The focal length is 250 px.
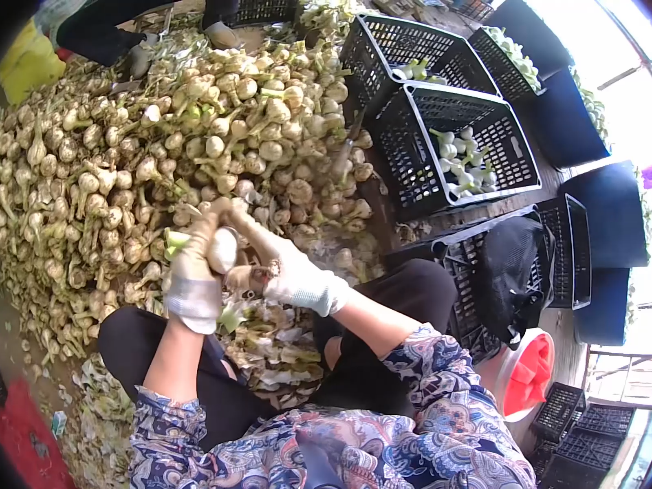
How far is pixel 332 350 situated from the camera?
57.4cm

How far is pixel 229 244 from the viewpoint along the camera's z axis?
0.28m

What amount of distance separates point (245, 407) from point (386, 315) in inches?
12.50

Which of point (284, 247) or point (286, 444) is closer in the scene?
point (286, 444)

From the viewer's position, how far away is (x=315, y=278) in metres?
0.28

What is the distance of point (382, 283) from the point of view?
1.277 ft

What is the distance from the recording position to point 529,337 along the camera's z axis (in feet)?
1.41

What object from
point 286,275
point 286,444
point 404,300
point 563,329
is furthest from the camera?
point 563,329

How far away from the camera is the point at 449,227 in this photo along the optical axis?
0.69 m

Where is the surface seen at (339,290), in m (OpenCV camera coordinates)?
(0.016, 0.052, 0.286)

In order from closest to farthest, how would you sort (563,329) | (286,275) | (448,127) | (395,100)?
(286,275) → (395,100) → (448,127) → (563,329)

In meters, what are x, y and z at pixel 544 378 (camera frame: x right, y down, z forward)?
(0.650, 0.394, 0.449)

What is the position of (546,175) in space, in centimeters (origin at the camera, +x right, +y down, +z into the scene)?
(111.5, -36.6, 87.3)

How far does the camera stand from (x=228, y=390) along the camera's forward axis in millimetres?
365

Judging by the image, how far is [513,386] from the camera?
361 millimetres

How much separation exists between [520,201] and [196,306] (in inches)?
43.66

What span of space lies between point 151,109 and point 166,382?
53.4 centimetres

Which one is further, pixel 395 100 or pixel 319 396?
pixel 395 100

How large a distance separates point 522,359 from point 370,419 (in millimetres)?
425

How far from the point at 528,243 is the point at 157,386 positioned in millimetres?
689

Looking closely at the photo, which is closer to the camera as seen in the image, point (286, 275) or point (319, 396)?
point (286, 275)

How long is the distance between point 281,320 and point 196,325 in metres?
0.38

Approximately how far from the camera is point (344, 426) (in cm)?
21.8
